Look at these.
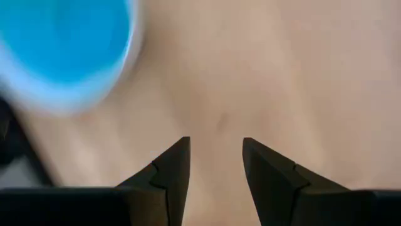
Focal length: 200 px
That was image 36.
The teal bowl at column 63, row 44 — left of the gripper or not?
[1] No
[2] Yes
2
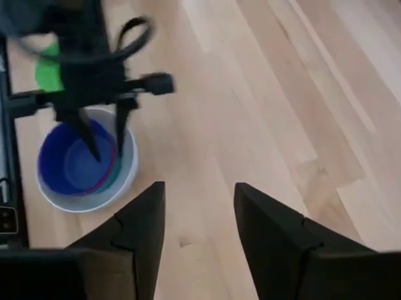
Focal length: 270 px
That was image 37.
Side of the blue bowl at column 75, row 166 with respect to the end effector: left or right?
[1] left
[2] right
1
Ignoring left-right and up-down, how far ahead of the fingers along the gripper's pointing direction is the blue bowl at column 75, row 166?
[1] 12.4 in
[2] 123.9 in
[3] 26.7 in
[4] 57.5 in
1
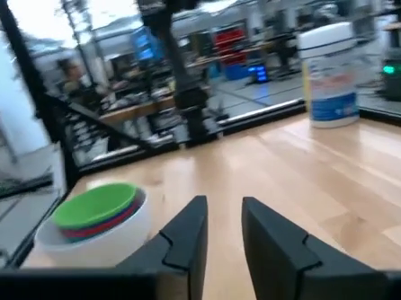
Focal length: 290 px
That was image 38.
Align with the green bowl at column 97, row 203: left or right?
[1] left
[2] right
1
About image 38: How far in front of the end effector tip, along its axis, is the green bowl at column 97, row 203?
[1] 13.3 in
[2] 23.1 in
1
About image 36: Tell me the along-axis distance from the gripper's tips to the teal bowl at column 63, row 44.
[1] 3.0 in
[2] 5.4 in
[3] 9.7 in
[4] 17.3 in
2
